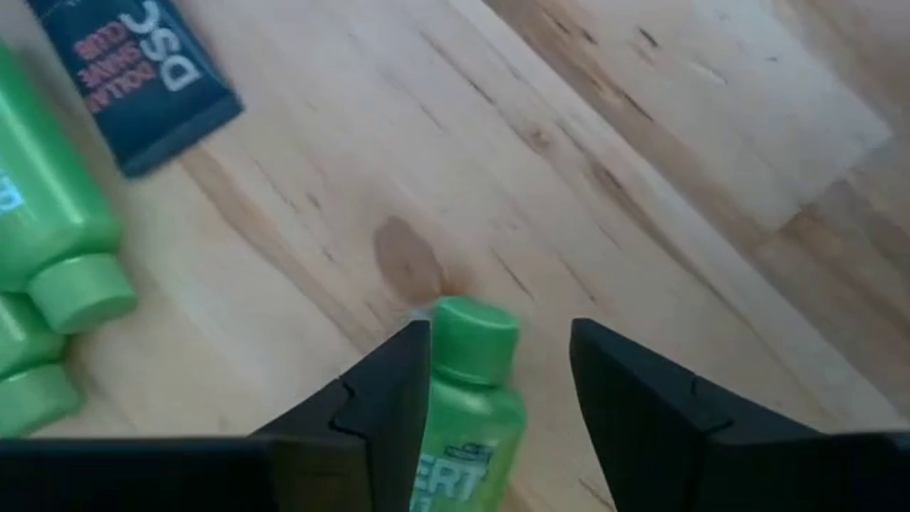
<question>Left or right: which direction should I push the dark navy plastic tube to close its gap with the photo's centre line?</question>
<answer>Right.</answer>
<question>Answer true or false: in the wrist camera view, the gripper is to the right of the bright green bottle at column 59, row 222.</question>
<answer>True.</answer>
<question>If the robot grabbed at the view's centre and missed the bright green bottle at column 59, row 222, which way should the next attempt move, left or right?</question>
<answer>Left.</answer>
<question>Once the photo is flipped left to right, which side of the frame holds the dark navy plastic tube, left or right?</question>
<answer>Right.</answer>
